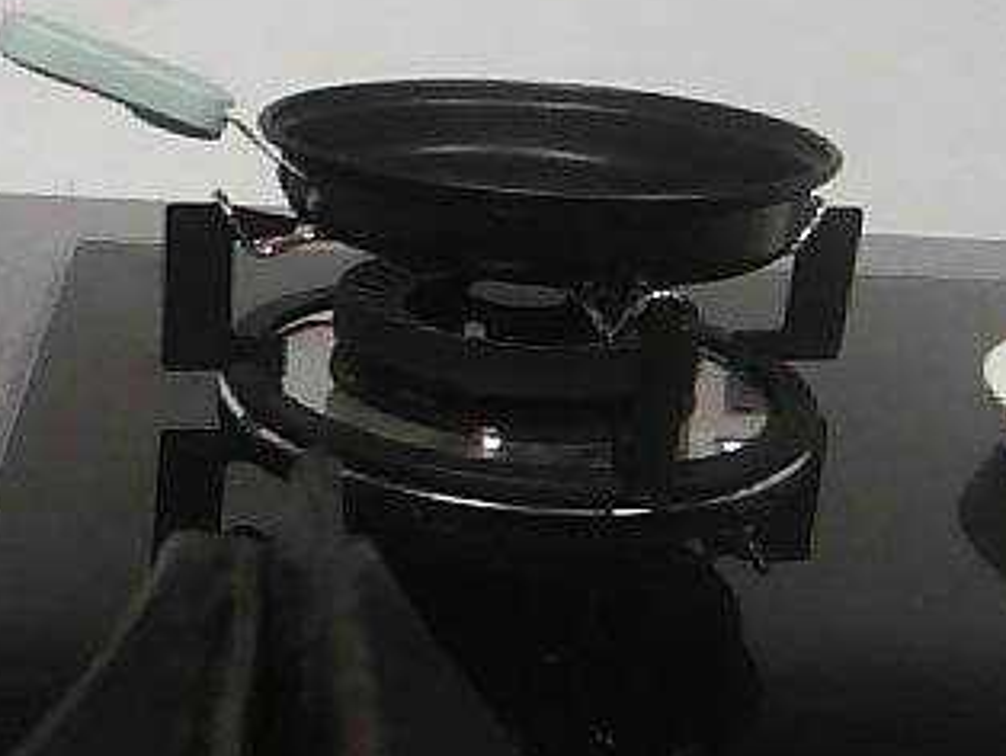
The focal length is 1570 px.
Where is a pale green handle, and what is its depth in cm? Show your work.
Pixel: (187, 104)
Edge pixels: (0, 22), (226, 122)
Size in pixels = sqrt((226 - 0)^2 + (122 - 22)^2) = 247 px
Real size: about 6.5 cm
Depth = focal length * real size / size in pixels = 1570 * 6.5 / 247 = 41.3 cm
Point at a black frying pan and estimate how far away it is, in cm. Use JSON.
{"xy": [584, 164], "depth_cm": 52.0}
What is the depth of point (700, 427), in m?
0.454
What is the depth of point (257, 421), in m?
0.444
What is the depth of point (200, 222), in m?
0.445
